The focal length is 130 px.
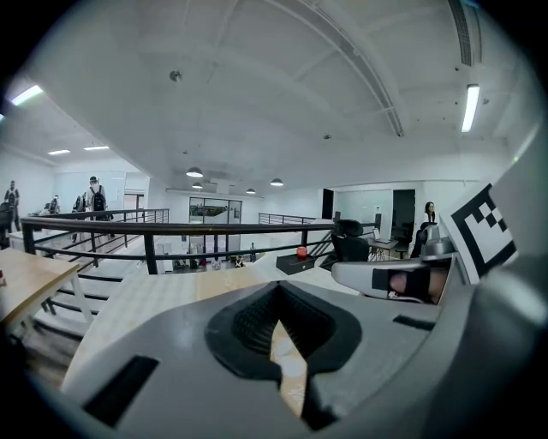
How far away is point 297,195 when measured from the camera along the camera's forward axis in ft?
18.75

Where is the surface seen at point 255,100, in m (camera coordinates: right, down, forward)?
(-0.443, -2.522, 2.229)

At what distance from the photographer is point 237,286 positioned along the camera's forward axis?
585mm

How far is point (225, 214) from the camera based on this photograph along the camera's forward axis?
20.830 feet

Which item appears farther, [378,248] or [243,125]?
[243,125]

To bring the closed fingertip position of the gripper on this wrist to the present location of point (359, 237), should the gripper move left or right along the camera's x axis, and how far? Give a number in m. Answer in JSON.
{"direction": "right", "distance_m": 0.672}

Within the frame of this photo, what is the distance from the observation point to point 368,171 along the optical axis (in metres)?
3.16

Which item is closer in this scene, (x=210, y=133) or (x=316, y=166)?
(x=210, y=133)

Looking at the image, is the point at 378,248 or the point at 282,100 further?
the point at 282,100

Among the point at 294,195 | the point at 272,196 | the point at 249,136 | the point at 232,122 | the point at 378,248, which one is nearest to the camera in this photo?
the point at 378,248

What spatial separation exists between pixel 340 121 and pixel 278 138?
1.86 m

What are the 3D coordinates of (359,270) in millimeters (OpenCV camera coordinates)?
(80, 52, 107)

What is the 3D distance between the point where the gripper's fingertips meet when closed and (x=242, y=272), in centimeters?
73.1

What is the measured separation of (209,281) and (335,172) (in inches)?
178.11

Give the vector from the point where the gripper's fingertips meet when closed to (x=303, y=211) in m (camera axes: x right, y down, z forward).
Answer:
(1.182, -0.305, 5.420)

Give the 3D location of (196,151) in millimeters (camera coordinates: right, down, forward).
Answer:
(-2801, -2320, 3859)

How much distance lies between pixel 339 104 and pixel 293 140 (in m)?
1.81

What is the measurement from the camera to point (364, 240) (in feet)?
2.97

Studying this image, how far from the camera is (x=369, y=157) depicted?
3.10 metres

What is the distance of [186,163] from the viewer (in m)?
4.42

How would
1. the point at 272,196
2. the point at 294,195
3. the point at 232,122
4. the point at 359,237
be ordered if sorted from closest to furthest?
the point at 359,237, the point at 232,122, the point at 294,195, the point at 272,196

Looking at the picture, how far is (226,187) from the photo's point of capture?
602.6 centimetres

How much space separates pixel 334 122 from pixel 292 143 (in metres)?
1.52

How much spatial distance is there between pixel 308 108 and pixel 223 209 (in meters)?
5.58

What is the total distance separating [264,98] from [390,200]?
17.346 feet

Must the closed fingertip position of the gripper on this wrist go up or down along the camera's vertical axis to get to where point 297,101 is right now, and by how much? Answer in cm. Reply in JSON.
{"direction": "up", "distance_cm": 256.0}

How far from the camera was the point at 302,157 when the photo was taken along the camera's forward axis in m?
4.90
